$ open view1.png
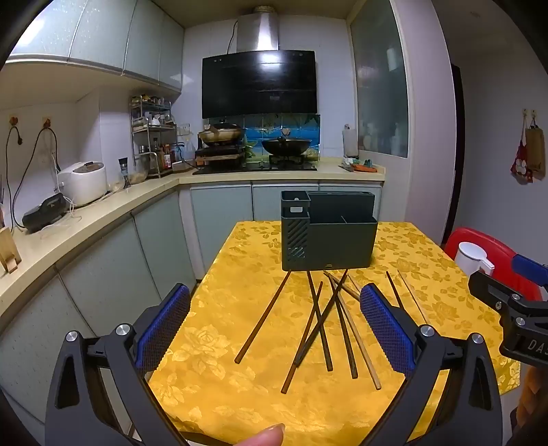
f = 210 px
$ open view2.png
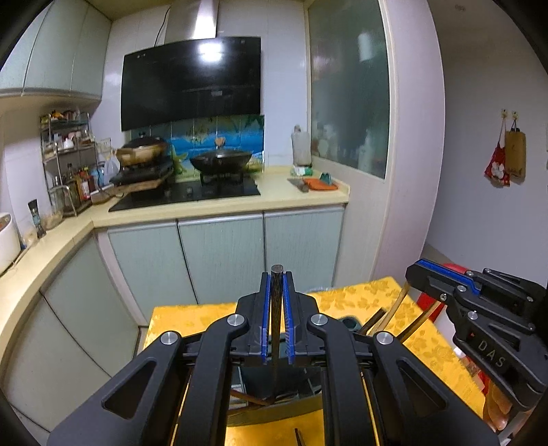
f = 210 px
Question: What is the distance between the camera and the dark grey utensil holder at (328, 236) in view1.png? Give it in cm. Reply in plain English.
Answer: Approximately 42.8 cm.

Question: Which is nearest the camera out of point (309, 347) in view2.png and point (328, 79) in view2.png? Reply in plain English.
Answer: Point (309, 347) in view2.png is closest.

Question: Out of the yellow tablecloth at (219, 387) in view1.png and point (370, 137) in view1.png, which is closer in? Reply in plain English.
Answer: The yellow tablecloth at (219, 387) in view1.png.

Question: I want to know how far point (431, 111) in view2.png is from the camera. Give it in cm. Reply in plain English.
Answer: I'd estimate 54.0 cm.

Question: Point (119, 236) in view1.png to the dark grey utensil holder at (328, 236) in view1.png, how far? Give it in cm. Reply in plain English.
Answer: Roughly 73.0 cm.

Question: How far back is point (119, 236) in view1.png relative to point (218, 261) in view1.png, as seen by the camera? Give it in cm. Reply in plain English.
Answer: by 13.5 cm

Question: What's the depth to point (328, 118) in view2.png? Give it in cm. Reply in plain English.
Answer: I'd estimate 101.9 cm.

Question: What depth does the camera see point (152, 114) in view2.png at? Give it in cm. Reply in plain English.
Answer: Somewhere near 92.9 cm.

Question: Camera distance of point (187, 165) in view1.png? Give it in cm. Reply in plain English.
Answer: 137.0 cm.

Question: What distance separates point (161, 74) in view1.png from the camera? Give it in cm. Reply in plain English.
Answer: About 103.2 cm from the camera.

